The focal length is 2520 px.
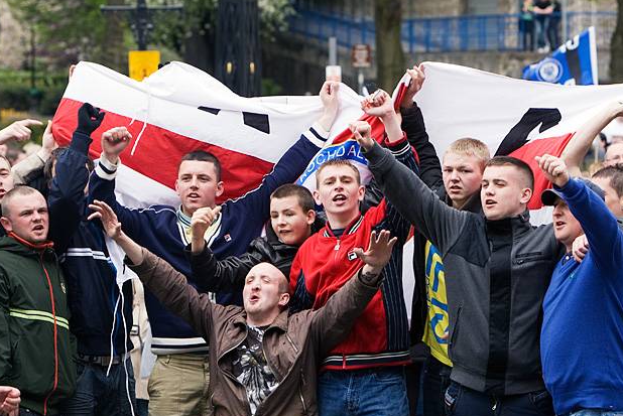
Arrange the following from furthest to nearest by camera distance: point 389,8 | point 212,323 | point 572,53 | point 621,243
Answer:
point 389,8 → point 572,53 → point 212,323 → point 621,243

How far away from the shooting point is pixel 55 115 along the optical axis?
16172mm

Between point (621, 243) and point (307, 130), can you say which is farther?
point (307, 130)

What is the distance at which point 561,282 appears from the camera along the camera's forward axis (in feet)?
39.9

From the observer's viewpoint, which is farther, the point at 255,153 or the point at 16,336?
the point at 255,153

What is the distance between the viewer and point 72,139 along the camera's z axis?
1450 cm

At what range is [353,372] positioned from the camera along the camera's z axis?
13546 millimetres

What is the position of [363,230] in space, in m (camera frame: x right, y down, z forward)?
(0.29, 0.12, 13.93)

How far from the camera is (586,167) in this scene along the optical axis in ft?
123

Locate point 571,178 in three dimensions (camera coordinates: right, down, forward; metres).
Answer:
(1.16, -0.13, 11.29)

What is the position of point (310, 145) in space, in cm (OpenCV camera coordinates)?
(0, -39, 1552)

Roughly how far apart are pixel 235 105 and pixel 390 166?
3.54 metres

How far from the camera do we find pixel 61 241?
14.4 metres

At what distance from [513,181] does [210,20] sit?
61.0 m

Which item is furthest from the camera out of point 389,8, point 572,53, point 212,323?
point 389,8

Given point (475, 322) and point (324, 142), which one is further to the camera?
point (324, 142)

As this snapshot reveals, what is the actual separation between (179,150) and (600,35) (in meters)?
56.5

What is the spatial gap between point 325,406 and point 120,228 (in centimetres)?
151

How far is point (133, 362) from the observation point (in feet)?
60.3

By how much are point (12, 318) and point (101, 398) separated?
124cm

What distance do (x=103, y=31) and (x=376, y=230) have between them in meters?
51.9

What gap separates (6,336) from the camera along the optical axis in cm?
1345

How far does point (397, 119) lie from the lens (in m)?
14.4
